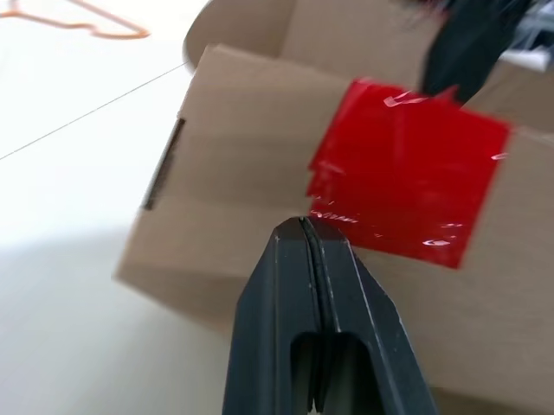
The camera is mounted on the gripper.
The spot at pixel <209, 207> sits 10 cm from the camera.
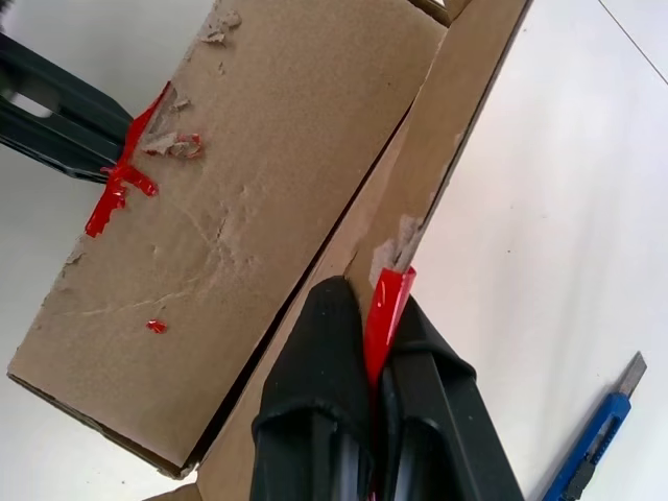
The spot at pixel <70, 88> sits 12 cm from the camera.
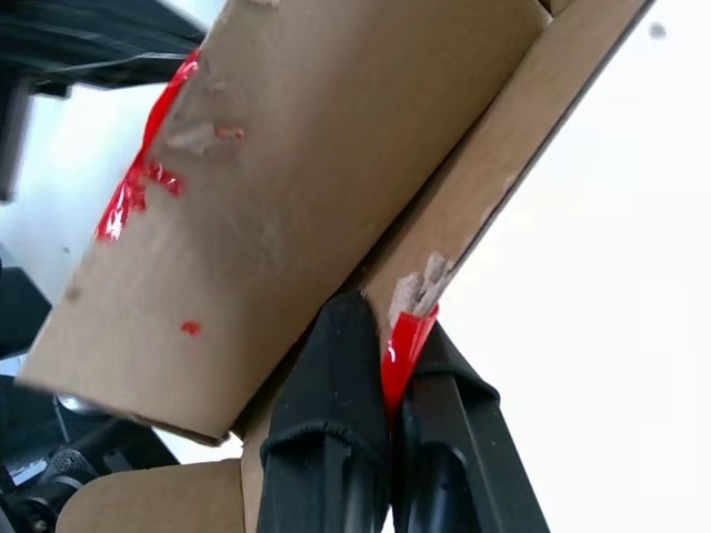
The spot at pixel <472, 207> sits 6 cm from the camera.
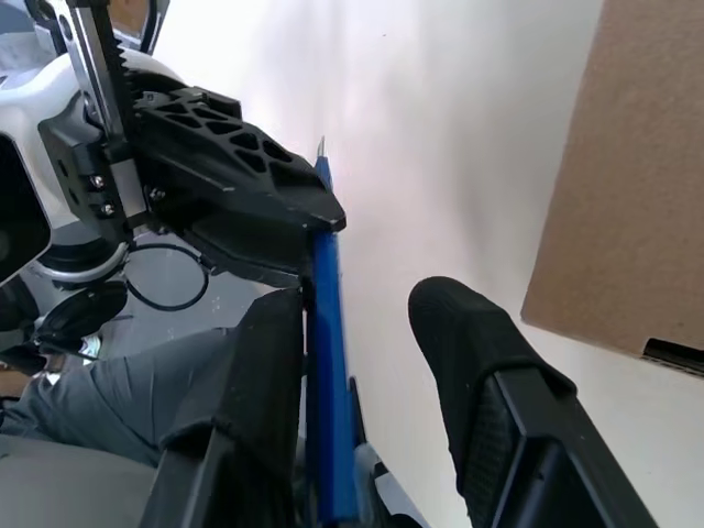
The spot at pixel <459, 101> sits 22 cm from the camera.
